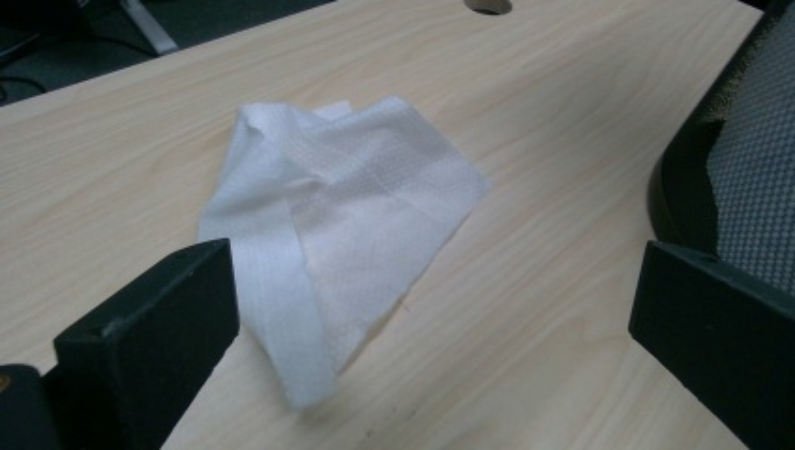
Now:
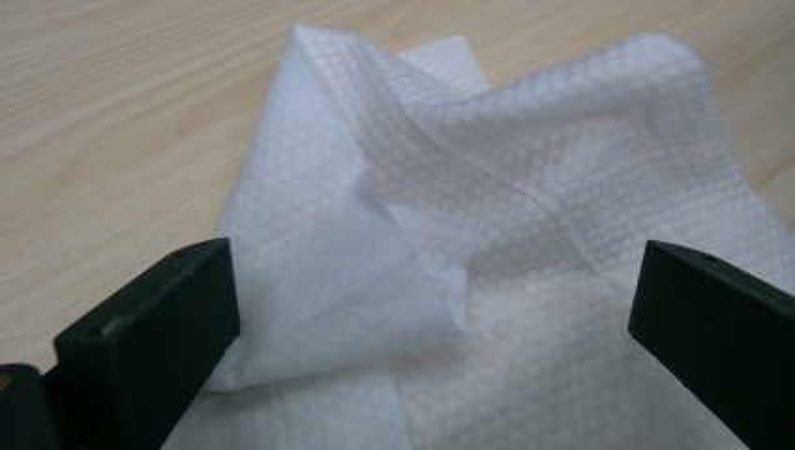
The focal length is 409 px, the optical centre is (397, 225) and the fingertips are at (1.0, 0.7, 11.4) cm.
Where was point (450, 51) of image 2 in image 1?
[340, 107]
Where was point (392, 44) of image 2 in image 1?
[308, 104]
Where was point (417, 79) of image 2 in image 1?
[312, 119]
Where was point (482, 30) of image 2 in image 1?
[354, 95]
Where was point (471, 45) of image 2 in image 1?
[350, 103]
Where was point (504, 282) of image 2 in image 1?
[346, 199]
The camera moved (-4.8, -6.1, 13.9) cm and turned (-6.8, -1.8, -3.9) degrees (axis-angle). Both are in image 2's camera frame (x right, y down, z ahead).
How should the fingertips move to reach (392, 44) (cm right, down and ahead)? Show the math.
Same point in image 1: (308, 104)
Lens distortion: small
With the camera's turn undone = (308, 104) rotated by (6.8, 1.8, 3.9) degrees = (328, 44)
Disparity in x = 328 - 392 = -64 px
Pixels from centre = 328 - 397 = -69 px
Depth = (focal length * move right - pixels from centre * move ahead) / disparity = (409 * (-4.8) - (-69) * 13.9) / (-64) = (-1963.2 - (-959.1)) / (-64) = -1004.1 / (-64) = 15.7 cm
Right of the camera = (x - centre x) * depth / focal length = (392 - 397) * 15.7 / 409 = -0.2 cm
Down from the camera = (y - centre y) * depth / focal length = (44 - 225) * 15.7 / 409 = -6.9 cm
From the fingertips = (right, down, depth) - fingertips = (-0.2, -6.9, 15.7) - (1.0, 0.7, 11.4) = (-1.2, -7.6, 4.3) cm
Between the fingers? no
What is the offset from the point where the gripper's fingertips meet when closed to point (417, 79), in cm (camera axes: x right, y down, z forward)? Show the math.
Same point in image 1: (312, 119)
Lens distortion: small
With the camera's turn undone = (312, 119) rotated by (6.8, 1.8, 3.9) degrees = (332, 61)
Disparity in x = 332 - 417 = -85 px
Pixels from centre = 332 - 397 = -65 px
Depth = (focal length * move right - pixels from centre * move ahead) / disparity = (409 * (-4.8) - (-65) * 13.9) / (-85) = (-1963.2 - (-903.5)) / (-85) = -1059.7 / (-85) = 12.5 cm
Right of the camera = (x - centre x) * depth / focal length = (417 - 397) * 12.5 / 409 = 0.6 cm
Down from the camera = (y - centre y) * depth / focal length = (79 - 225) * 12.5 / 409 = -4.5 cm
From the fingertips = (right, down, depth) - fingertips = (0.6, -4.5, 12.5) - (1.0, 0.7, 11.4) = (-0.4, -5.2, 1.1) cm
Between the fingers? no
